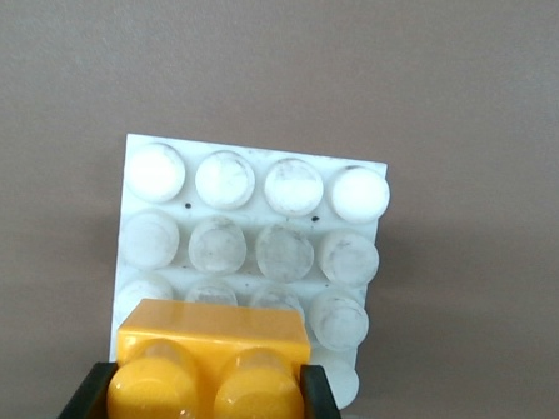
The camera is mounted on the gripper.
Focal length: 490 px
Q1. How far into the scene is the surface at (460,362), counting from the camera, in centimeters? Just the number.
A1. 27.5

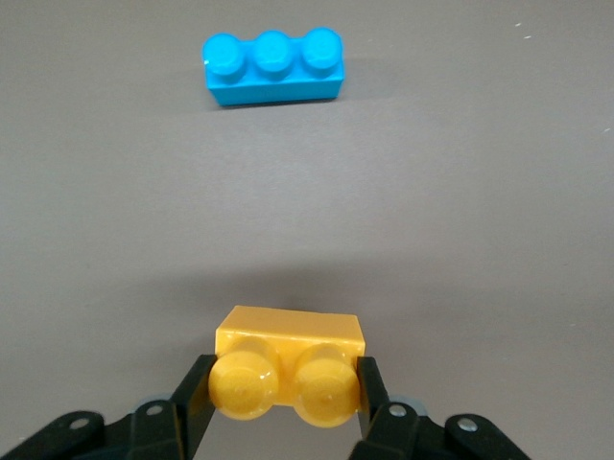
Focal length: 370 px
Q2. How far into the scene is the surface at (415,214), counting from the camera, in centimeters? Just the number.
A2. 29.9

